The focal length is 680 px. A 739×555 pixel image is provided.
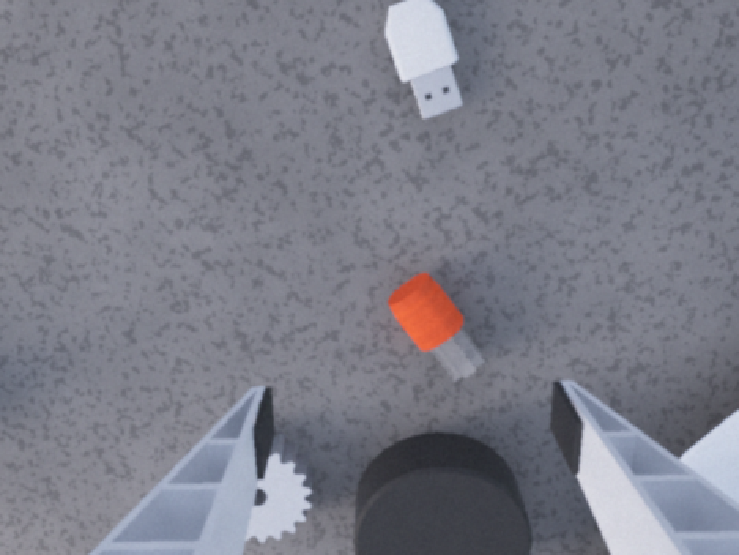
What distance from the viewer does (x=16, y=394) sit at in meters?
0.235

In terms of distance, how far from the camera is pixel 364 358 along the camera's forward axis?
0.749ft

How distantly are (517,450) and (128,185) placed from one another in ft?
0.519

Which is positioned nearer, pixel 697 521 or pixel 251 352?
pixel 697 521

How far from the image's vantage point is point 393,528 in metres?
0.222

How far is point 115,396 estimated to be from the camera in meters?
0.234

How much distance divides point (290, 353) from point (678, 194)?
0.437 feet

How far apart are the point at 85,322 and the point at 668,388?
19.8 cm

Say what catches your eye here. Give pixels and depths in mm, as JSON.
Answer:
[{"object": "plug", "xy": [435, 325], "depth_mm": 209}, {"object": "gear", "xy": [282, 492], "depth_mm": 231}, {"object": "cylinder", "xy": [440, 516], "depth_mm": 220}]

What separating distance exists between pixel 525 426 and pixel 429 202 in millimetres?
87

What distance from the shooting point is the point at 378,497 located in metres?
0.218

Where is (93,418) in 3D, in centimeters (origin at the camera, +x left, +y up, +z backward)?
(9.7, -5.0, -23.7)

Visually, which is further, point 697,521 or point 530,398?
point 530,398

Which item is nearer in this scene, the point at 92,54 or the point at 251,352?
the point at 92,54

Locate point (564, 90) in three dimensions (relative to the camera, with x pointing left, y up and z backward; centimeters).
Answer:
(-5.7, 5.5, -20.0)

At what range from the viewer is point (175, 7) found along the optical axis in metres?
0.194

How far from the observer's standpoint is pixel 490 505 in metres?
0.219

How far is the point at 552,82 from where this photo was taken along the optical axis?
0.199 metres
